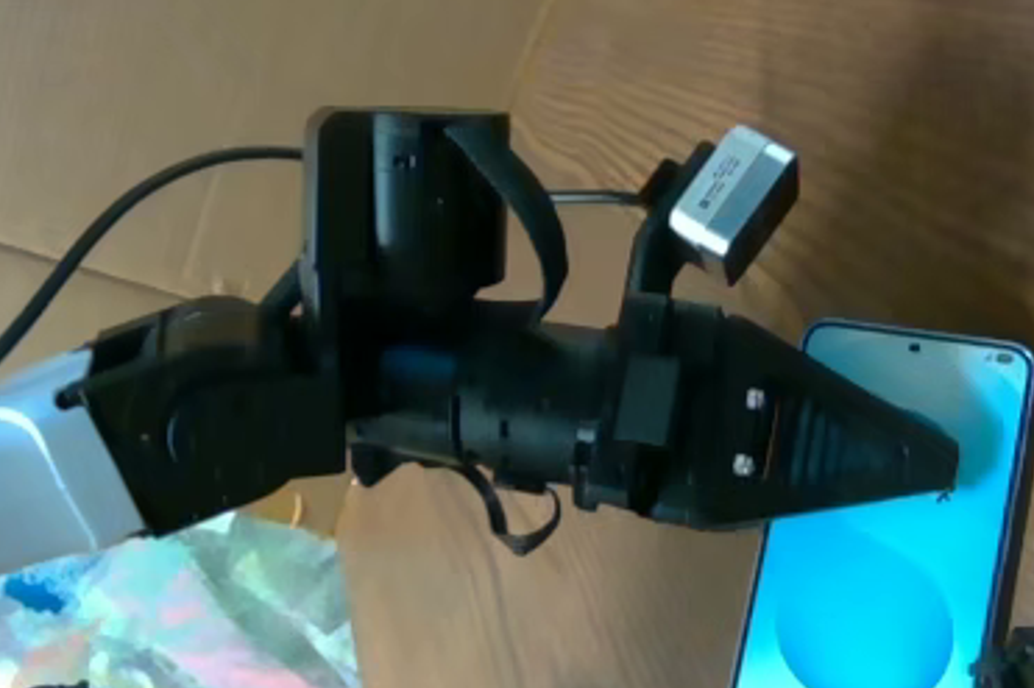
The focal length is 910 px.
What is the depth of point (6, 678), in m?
0.976
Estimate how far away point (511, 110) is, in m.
0.806
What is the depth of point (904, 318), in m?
0.332
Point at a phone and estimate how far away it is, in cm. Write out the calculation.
Pixel: (882, 575)
Edges: (764, 540), (1007, 591)
Apparent span = sqrt((1007 - 764)**2 + (591 - 540)**2) = 248 px
Physical span ~ 7.5 cm
Distance = focal length * physical span / apparent span = 910 * 7.5 / 248 = 27.5 cm
